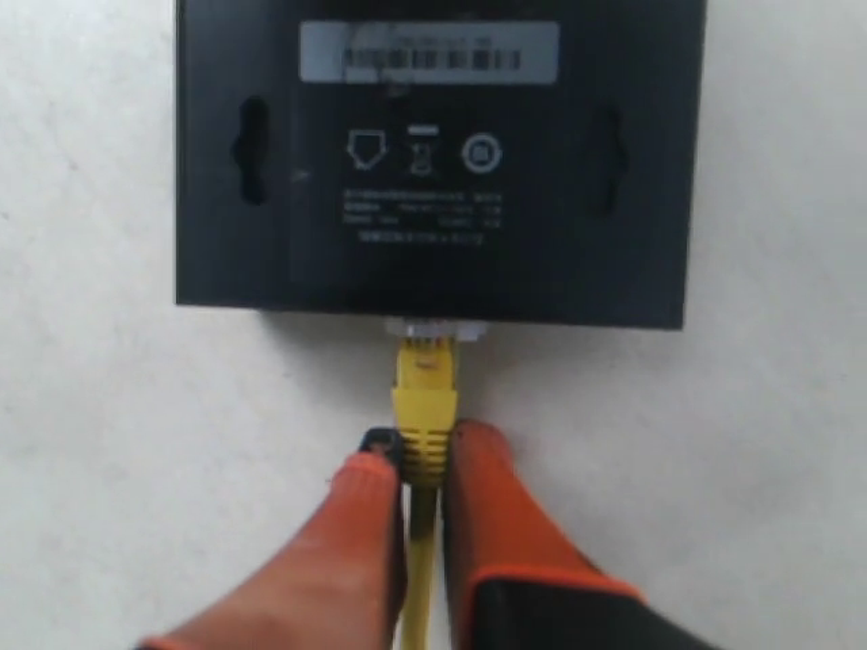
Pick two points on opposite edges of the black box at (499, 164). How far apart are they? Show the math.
Real span ≈ 8.1 cm
Edge pixels: (178, 164), (692, 164)
Apparent span = 692 - 178 = 514 px
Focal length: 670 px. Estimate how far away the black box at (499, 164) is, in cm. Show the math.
Distance from the camera = focal length × real span / apparent span = 670 × 8.1 / 514 = 10.6 cm
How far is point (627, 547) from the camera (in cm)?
13.4
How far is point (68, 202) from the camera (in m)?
0.137
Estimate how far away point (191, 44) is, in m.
0.108
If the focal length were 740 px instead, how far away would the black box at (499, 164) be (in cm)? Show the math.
Distance from the camera = focal length × real span / apparent span = 740 × 8.1 / 514 = 11.7 cm
